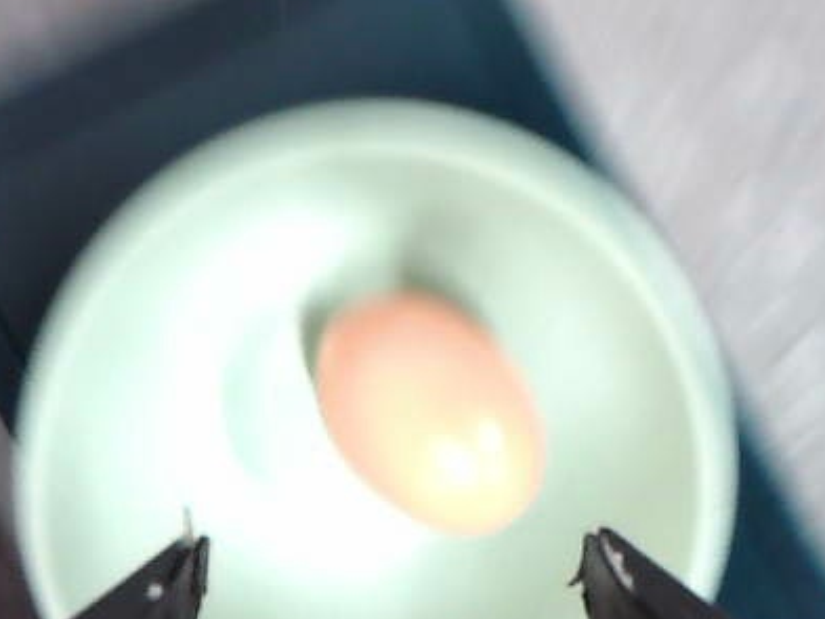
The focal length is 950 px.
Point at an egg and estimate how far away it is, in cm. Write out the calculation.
Position in the image: (427, 406)
Edge pixels: (346, 308), (513, 516)
Span in the image = sqrt((513 - 346)^2 + (516 - 308)^2) = 267 px
Actual span: about 6.7 cm
Distance from the camera = focal length * actual span / span in the image = 950 * 6.7 / 267 = 23.8 cm
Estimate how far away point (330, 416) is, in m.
0.24
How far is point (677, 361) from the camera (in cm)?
20.3
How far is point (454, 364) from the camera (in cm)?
24.2
